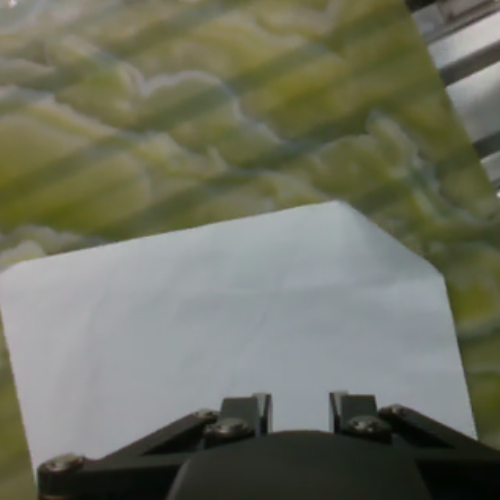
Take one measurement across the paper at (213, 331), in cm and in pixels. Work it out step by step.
True size ≈ 21.3 cm
Endpoints: (7, 345), (450, 316)
Size in pixels = √((450 − 7)² + (345 − 316)²) = 444 px
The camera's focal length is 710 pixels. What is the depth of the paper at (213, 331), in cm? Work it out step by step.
Depth = focal length × true size / size in pixels = 710 × 21.3 / 444 = 34.1 cm
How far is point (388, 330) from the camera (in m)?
0.342
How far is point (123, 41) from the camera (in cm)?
34.9
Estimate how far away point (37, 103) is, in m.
0.349
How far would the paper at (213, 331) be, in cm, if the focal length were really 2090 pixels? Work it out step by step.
Depth = focal length × true size / size in pixels = 2090 × 21.3 / 444 = 100.3 cm
